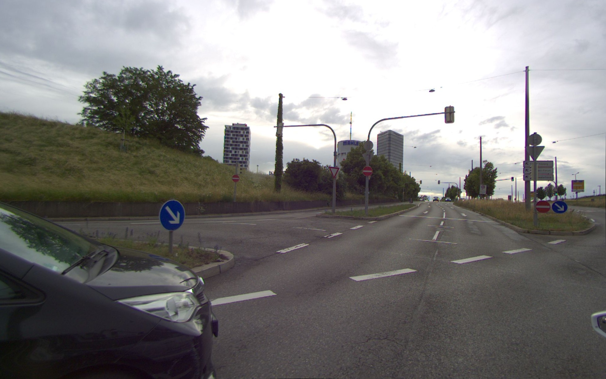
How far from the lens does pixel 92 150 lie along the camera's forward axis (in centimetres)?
2573

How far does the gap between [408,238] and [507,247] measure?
2.82 m

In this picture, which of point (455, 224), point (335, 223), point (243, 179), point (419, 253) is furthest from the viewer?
point (243, 179)

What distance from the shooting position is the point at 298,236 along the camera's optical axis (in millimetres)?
10358

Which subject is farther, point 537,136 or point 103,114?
point 103,114

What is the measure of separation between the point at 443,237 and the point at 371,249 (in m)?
4.02

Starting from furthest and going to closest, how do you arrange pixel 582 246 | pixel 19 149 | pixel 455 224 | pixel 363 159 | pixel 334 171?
pixel 363 159 → pixel 19 149 → pixel 334 171 → pixel 455 224 → pixel 582 246

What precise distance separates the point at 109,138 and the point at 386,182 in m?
52.9

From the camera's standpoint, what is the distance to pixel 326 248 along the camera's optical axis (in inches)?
333

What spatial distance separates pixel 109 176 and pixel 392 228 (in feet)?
63.6

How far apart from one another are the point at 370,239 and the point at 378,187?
6169cm

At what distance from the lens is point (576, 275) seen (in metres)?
6.31

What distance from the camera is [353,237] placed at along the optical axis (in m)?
10.3

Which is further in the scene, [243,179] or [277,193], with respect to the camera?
[243,179]

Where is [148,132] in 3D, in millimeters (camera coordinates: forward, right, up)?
(36987, -18610, 6797)

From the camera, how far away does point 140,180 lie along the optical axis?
75.4 feet

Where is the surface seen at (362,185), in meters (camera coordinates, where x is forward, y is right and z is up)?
(56.11, 10.27, 1.13)

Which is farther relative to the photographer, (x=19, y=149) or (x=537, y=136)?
(x=19, y=149)

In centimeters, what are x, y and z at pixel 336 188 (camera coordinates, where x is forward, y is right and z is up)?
(4152, 414, 48)

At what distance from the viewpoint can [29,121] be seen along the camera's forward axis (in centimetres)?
2738

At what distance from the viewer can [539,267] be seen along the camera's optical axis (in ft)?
22.3

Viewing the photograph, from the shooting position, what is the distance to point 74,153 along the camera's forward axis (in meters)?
24.0

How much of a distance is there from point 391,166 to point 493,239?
67209mm
